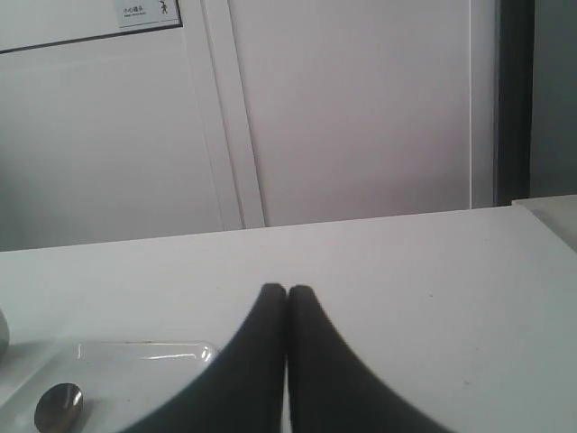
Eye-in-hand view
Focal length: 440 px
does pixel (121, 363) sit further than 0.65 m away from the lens nope
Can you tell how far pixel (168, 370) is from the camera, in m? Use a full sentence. Pixel (168, 370) has a depth from the camera of 0.463 m.
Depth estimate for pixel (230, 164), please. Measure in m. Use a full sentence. Measured from the camera, pixel (230, 164) is 1.110 m away.
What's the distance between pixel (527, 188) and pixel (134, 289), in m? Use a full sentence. The direct distance between pixel (527, 188) and pixel (134, 289) works out to 0.868 m.
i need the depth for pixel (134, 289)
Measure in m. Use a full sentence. Pixel (134, 289) sits 0.660 m from the camera.
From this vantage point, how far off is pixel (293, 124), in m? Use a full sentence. From the lens, pixel (293, 124) is about 1.063 m away.
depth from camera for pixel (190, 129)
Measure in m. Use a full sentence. Seen from the camera, pixel (190, 129) lies at a depth of 1.094 m.
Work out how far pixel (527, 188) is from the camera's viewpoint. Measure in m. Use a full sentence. The distance between the lens and pixel (527, 188) is 1.022 m.
